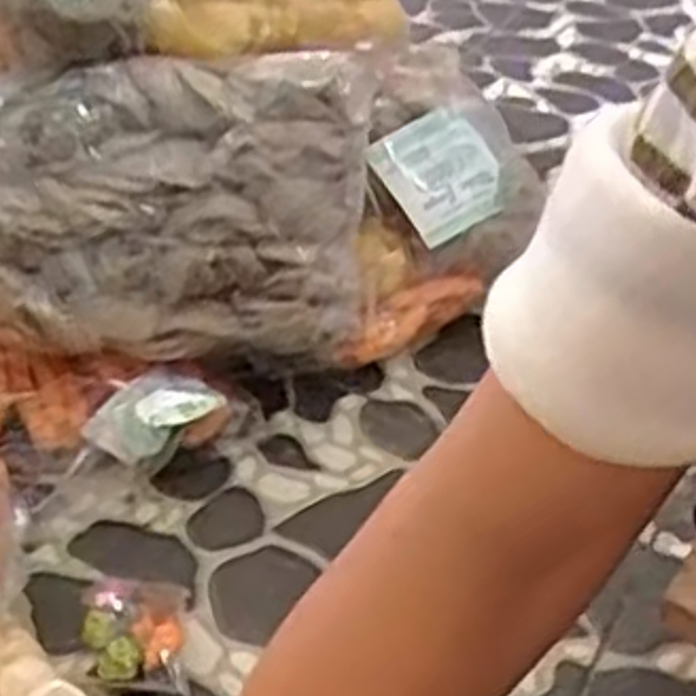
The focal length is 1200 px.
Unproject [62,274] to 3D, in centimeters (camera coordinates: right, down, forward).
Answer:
(-17.1, -4.4, 70.5)

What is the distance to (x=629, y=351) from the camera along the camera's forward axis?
259 mm

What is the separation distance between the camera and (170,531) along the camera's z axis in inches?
27.83

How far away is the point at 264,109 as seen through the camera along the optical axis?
28.72 inches

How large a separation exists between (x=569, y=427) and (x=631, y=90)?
0.97 m

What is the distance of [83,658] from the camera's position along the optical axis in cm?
62.2

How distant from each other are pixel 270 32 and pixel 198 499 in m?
0.31

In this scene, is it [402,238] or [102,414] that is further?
[402,238]

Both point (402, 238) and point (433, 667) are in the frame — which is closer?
point (433, 667)

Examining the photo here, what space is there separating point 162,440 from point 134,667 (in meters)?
0.15

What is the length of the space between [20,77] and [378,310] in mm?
281

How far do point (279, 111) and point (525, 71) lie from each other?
0.51 metres

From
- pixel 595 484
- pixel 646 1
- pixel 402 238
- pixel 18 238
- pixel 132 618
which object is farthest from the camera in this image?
pixel 646 1

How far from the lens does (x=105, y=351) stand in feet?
2.38

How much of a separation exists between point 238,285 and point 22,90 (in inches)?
6.90

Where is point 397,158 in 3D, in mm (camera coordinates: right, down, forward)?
(34, -132, 838)

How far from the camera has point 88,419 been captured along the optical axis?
0.73 meters

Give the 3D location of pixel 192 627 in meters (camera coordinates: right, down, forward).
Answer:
(-0.086, 0.153, 0.651)

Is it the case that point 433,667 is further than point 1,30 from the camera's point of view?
No

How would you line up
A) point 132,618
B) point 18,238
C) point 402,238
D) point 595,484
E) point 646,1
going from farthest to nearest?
point 646,1
point 402,238
point 18,238
point 132,618
point 595,484

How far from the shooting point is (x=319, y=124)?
0.74 m

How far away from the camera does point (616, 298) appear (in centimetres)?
25.9

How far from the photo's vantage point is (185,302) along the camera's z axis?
0.73 metres
